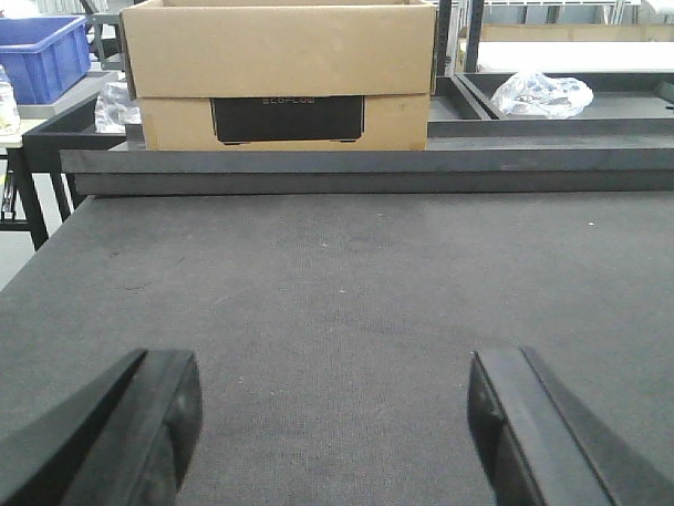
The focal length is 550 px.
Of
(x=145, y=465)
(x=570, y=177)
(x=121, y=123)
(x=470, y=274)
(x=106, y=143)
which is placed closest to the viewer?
(x=145, y=465)

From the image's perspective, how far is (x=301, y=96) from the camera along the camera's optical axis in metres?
0.866

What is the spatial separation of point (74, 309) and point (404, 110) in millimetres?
568

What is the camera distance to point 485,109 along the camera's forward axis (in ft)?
5.117

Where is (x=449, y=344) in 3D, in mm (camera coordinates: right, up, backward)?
(120, -97, -592)

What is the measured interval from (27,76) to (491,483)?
1.642 meters

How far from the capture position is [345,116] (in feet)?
2.910

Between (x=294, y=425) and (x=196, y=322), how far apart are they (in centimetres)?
19.1

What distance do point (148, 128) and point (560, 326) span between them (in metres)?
0.666

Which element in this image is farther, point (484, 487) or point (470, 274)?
point (470, 274)

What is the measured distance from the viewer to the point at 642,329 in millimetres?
614

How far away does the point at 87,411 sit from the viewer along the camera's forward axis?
0.288ft

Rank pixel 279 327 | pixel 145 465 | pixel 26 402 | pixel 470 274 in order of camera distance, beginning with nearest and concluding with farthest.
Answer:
1. pixel 145 465
2. pixel 26 402
3. pixel 279 327
4. pixel 470 274

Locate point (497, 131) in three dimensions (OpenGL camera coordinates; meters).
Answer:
(0.337, 0.255, -1.149)

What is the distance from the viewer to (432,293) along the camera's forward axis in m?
0.672

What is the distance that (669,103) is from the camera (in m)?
1.771

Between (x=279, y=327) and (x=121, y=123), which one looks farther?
(x=121, y=123)

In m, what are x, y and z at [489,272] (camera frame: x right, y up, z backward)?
(0.197, -0.026, -0.716)

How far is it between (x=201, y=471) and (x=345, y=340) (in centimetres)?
20.3

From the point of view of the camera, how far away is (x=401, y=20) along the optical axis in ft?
2.665

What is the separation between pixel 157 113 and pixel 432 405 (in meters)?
0.625

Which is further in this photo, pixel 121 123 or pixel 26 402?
pixel 121 123

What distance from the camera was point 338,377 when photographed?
54.8 centimetres
